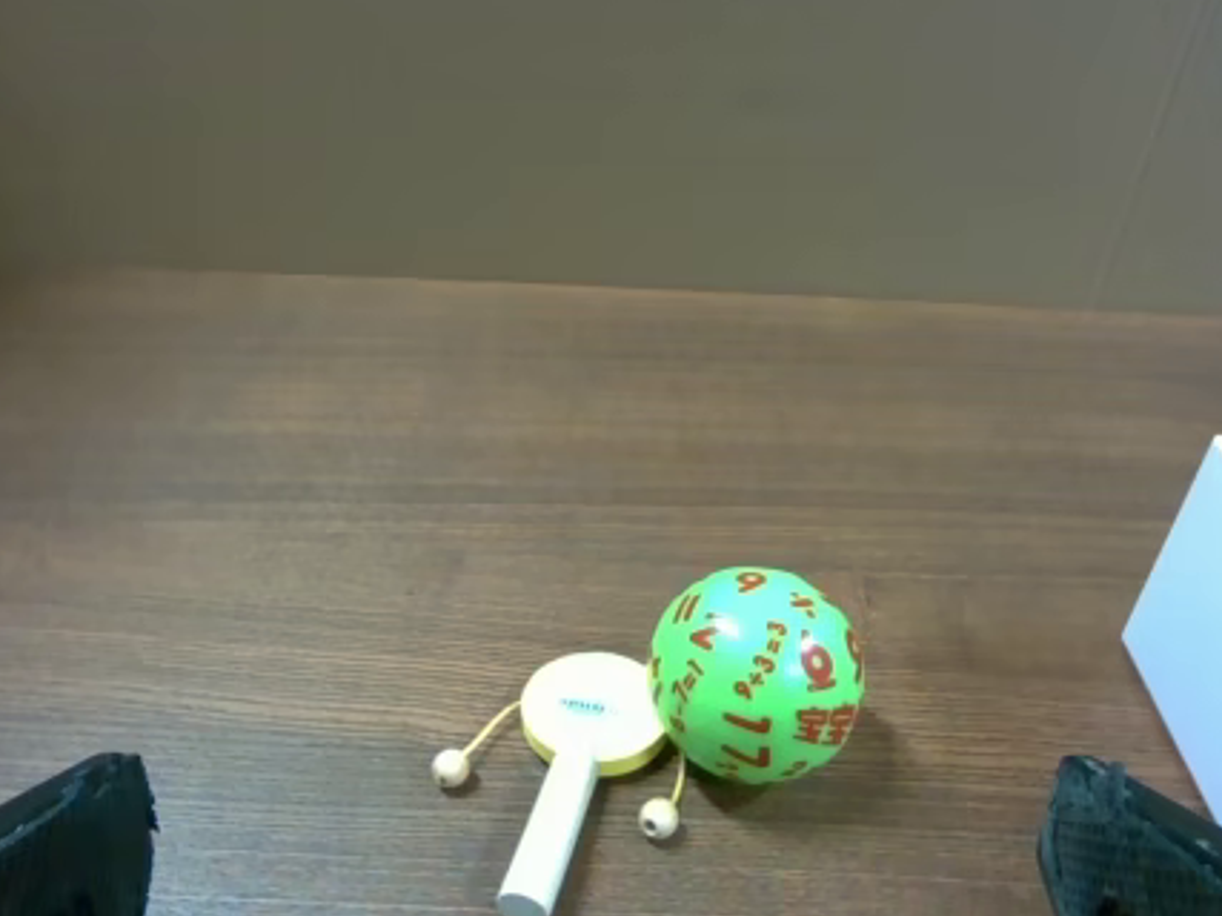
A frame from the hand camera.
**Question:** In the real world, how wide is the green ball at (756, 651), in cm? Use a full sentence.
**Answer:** The estimated width of the green ball at (756, 651) is 6.2 cm.

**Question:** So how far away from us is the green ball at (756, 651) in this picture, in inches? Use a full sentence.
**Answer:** The green ball at (756, 651) lies at roughly 10.3 in from the camera.

